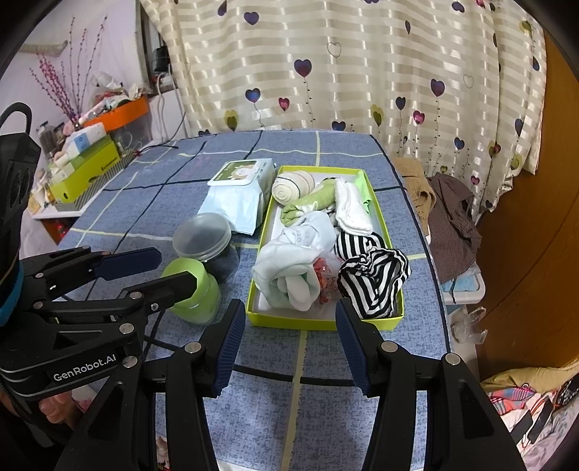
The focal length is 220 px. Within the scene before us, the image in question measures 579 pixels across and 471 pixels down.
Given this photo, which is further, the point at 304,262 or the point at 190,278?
the point at 304,262

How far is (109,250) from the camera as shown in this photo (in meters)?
0.308

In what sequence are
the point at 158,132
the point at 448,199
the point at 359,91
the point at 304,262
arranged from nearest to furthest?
the point at 304,262, the point at 359,91, the point at 448,199, the point at 158,132

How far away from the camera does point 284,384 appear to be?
0.178 m

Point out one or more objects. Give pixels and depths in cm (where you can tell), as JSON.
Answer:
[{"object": "lime-green box", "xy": [318, 322], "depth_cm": 20.0}, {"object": "pale bundled towel", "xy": [290, 267], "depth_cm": 19.3}, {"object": "black-and-white striped cloth", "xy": [372, 279], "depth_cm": 20.5}, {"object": "cluttered shelf", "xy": [83, 166]}]

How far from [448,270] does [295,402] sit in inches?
25.76

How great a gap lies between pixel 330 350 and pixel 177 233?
21.4 centimetres

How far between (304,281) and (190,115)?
27.85 inches

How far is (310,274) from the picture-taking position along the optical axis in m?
0.196

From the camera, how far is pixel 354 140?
549mm

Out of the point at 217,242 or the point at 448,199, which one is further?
the point at 448,199

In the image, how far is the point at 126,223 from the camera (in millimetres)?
358

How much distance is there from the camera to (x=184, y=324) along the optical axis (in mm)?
223

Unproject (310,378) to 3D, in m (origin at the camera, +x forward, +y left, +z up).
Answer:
(0.181, -0.020, -0.124)

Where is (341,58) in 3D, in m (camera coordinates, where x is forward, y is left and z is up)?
(0.464, -0.154, 0.548)

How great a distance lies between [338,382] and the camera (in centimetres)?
17.7

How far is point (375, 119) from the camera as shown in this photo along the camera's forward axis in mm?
616

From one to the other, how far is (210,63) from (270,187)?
22.19 inches
